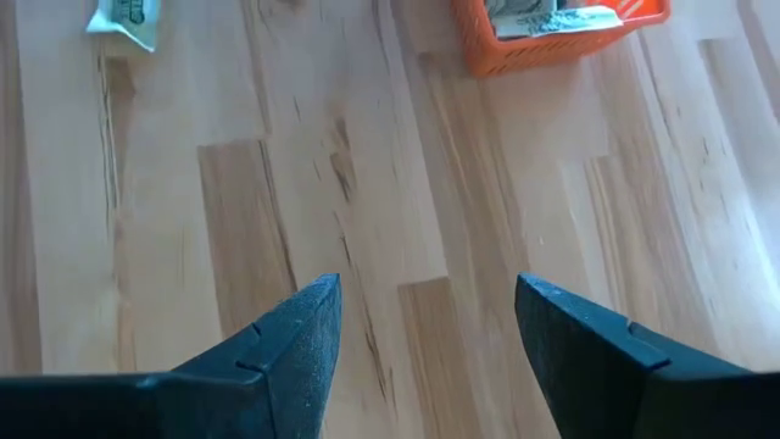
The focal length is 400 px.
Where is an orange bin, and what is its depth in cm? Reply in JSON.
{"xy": [496, 56], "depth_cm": 21.7}
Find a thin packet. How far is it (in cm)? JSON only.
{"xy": [573, 22], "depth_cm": 21.0}
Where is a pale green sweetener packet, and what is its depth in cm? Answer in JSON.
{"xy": [128, 17], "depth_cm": 23.3}
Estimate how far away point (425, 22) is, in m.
0.264
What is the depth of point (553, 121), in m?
0.265
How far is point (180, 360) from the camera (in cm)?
21.2
